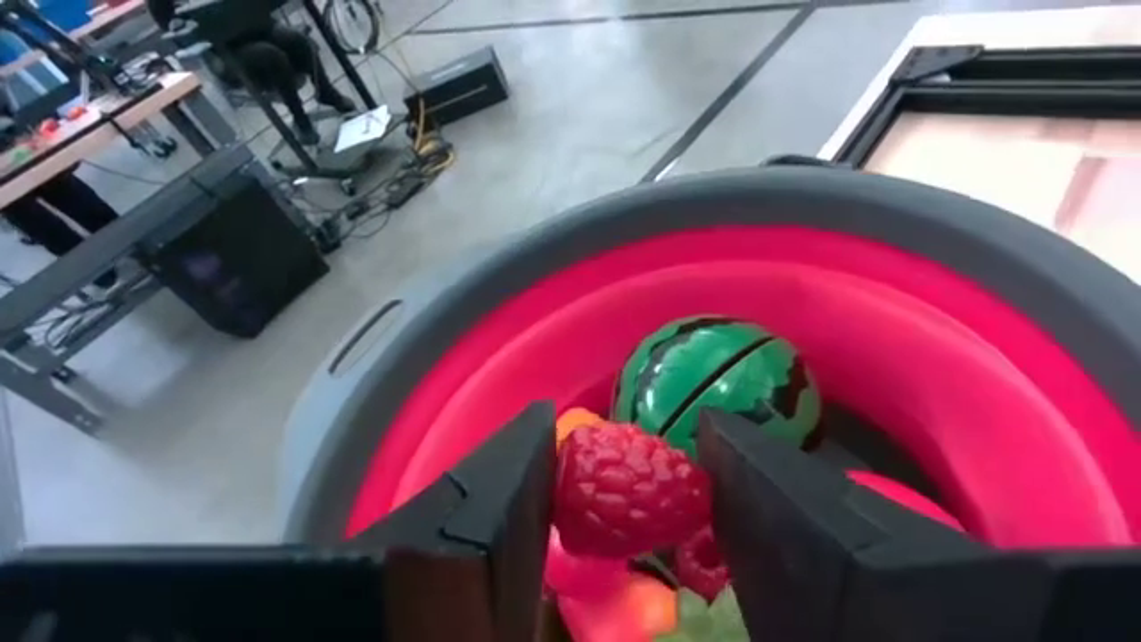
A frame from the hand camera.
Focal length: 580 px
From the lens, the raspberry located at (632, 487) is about 4 in away.
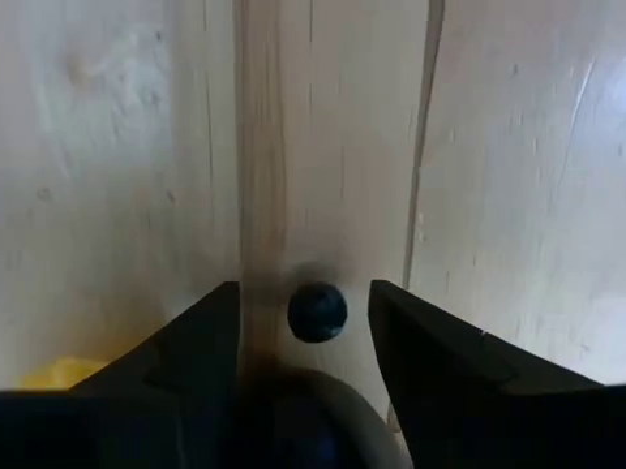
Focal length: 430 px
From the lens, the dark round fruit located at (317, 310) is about 4 in away.
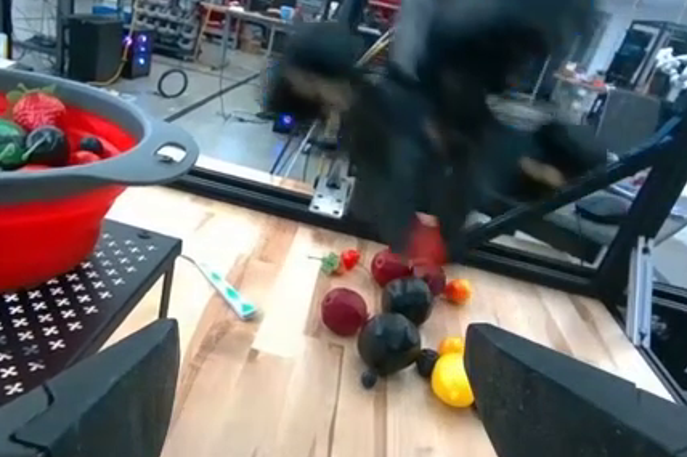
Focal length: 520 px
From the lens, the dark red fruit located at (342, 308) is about 21 in away.
